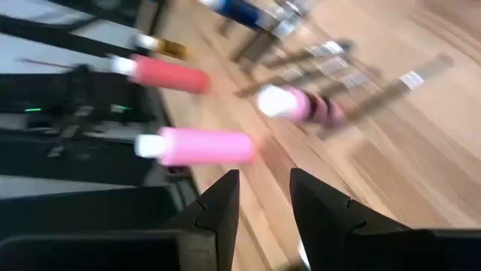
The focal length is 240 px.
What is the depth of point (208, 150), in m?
0.326
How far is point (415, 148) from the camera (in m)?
0.225
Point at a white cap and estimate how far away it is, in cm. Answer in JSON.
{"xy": [149, 145], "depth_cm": 29.0}
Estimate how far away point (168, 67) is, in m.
0.449
